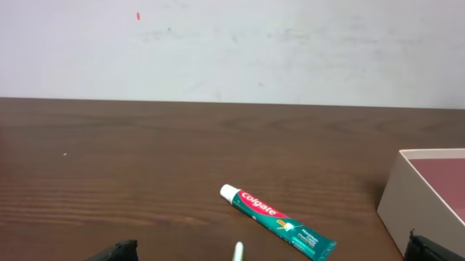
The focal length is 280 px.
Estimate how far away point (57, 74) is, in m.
0.552
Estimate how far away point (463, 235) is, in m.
0.216
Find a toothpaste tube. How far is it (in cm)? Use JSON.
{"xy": [300, 235], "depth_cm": 29.1}
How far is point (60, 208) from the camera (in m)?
0.324
